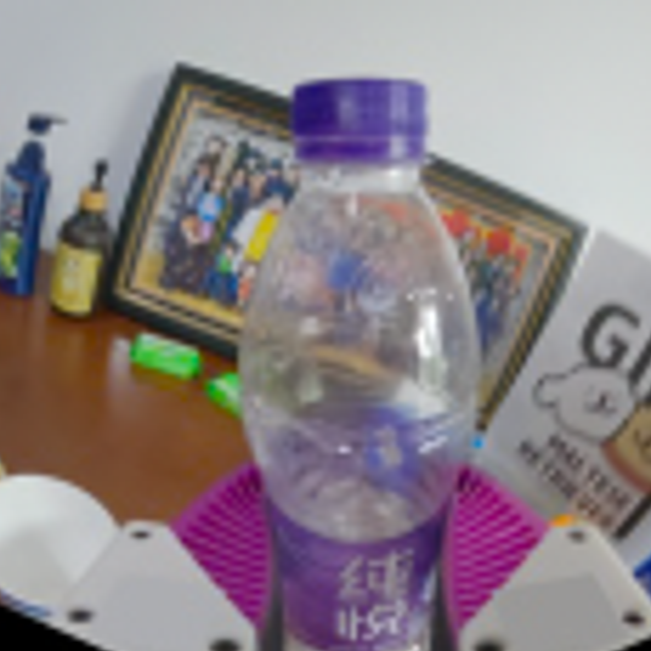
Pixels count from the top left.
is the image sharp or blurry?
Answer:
It's fairly blurry and looks low-resolution.
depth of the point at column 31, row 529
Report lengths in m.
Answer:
0.222
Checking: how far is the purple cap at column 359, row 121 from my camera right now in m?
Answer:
0.087
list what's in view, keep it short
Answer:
Clear plastic bottle, gripper, framed group photo, pump bottles, green items, cartoon dog print, table
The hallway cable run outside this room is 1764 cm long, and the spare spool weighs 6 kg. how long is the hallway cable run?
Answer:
1764 cm
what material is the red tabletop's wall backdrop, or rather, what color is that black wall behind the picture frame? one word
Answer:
White
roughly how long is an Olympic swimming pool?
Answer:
50 meters
